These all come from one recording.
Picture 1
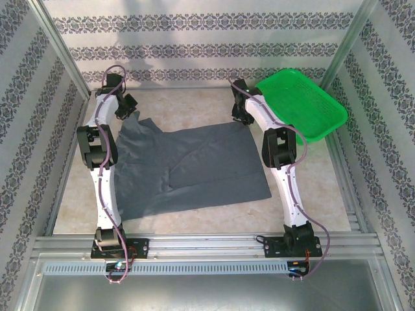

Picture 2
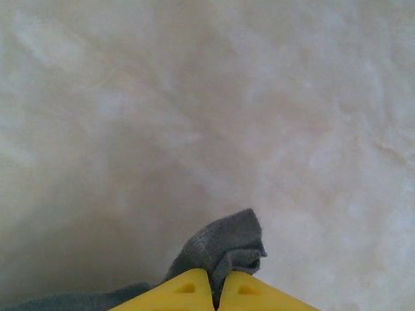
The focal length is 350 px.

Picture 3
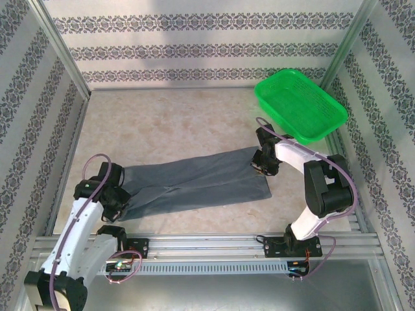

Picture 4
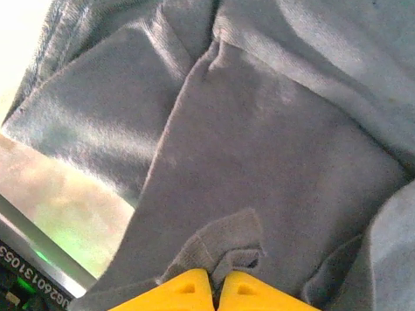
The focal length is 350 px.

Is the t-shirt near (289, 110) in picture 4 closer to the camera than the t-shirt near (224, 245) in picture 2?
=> nope
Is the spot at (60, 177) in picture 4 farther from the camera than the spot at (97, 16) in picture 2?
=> yep
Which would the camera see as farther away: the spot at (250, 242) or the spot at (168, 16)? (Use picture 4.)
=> the spot at (168, 16)
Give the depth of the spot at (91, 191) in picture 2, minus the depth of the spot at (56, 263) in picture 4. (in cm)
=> -5.2 cm
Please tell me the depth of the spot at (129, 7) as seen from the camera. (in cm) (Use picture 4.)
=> around 13.2 cm
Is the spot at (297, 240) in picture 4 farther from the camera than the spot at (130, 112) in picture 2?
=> yep
